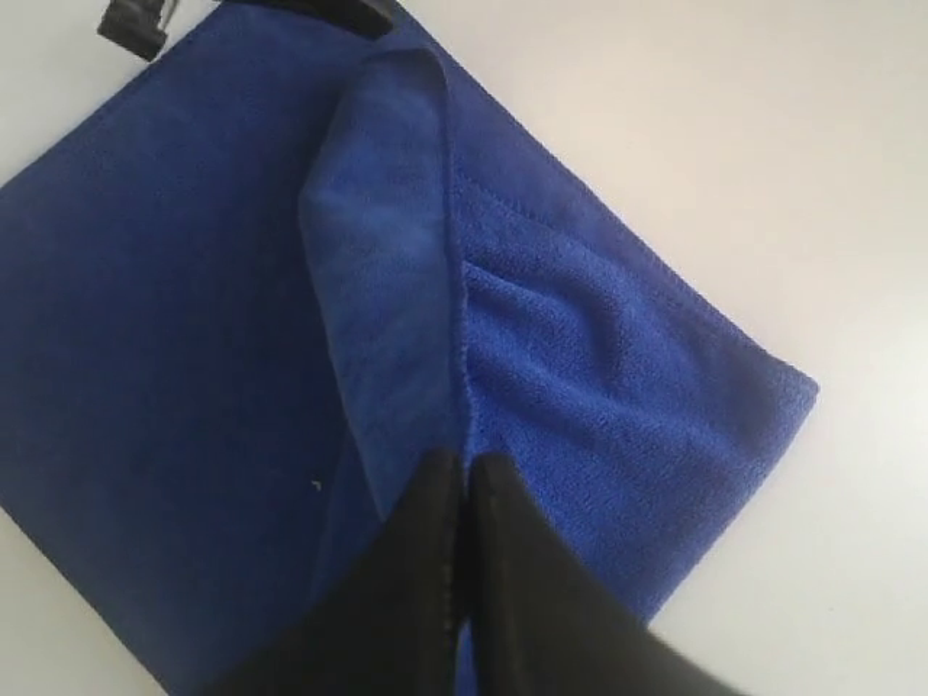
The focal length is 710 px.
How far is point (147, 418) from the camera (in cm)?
31.7
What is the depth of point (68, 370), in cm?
32.1
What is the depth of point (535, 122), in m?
0.358
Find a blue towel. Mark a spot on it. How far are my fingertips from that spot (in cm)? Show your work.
Where the fingertips would meet: at (458, 505), depth ≈ 12.0 cm
Blue towel: at (250, 206), depth ≈ 33.7 cm
Forward = object depth - fingertip depth = 33.7 - 12.0 = 21.7 cm
Right of the fingertips ≈ -9.9 cm
Down from the fingertips ≈ -8.3 cm
Straight-line distance = sqrt(forward^2 + right^2 + down^2) = sqrt(21.7^2 + (-9.9)^2 + (-8.3)^2) = 25.3 cm
